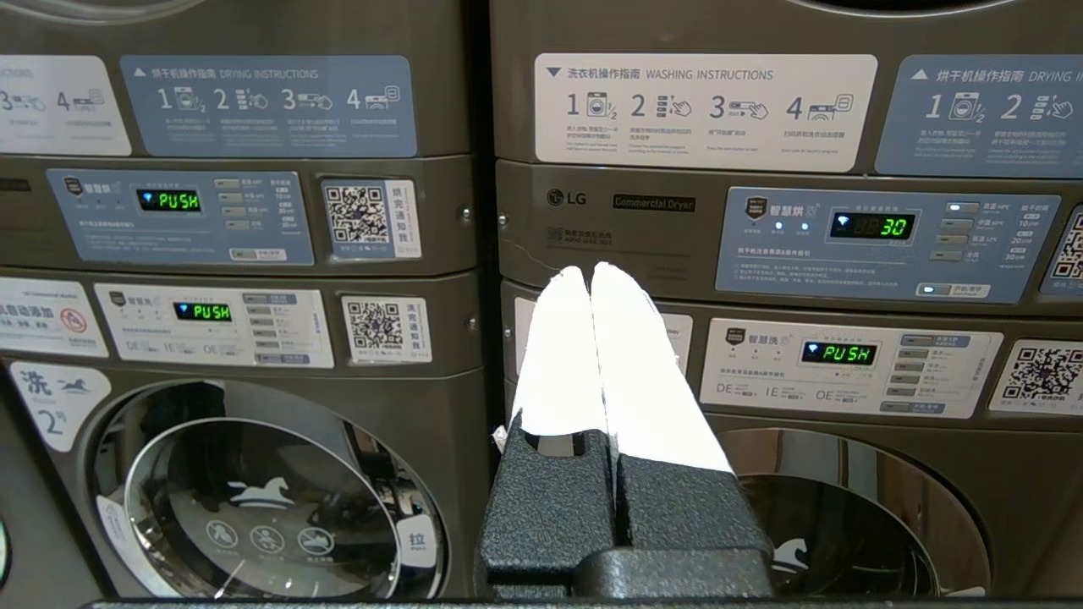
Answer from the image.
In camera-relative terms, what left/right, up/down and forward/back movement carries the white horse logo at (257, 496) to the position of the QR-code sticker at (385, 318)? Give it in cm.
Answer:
right by 23.2 cm, up by 26.3 cm, back by 15.1 cm
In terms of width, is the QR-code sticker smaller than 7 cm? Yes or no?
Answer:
no
